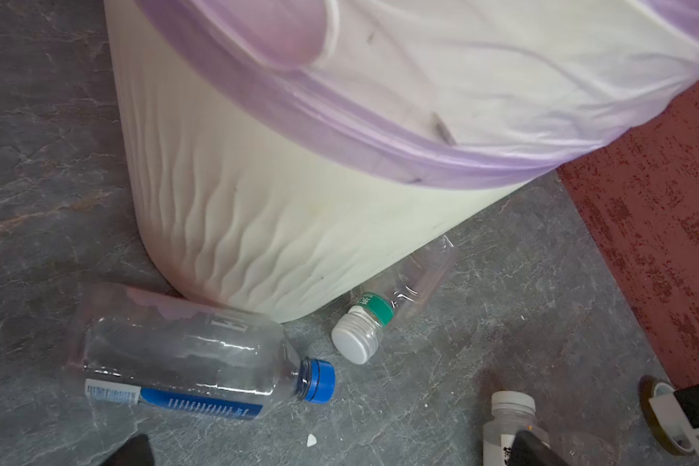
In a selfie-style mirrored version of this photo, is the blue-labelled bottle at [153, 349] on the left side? no
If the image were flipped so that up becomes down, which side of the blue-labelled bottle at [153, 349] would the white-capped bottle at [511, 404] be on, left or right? right
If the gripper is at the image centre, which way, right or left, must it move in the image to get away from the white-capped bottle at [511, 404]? left
